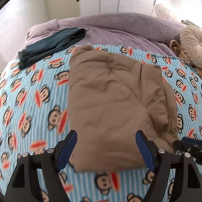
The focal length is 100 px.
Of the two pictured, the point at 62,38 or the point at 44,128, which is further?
the point at 62,38

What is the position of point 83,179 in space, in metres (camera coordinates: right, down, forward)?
(-0.052, 0.211, 0.192)

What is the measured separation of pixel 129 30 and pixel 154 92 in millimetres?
635

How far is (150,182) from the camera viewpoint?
179mm

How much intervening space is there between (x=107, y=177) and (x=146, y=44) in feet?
2.477

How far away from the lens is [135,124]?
160 millimetres

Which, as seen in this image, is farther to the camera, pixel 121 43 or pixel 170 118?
pixel 121 43

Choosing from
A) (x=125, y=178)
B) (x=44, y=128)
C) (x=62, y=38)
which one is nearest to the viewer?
(x=125, y=178)

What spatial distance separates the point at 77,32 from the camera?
0.469 meters

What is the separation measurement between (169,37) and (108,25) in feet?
1.580

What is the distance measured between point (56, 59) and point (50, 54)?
7.8cm

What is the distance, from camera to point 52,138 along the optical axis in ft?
0.796

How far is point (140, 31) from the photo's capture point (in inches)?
20.85

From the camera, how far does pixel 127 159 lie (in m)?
0.140

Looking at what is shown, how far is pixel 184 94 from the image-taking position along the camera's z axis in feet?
1.112

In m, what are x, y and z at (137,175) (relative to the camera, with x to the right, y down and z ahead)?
(0.102, 0.210, 0.196)

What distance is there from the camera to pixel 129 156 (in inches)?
5.54
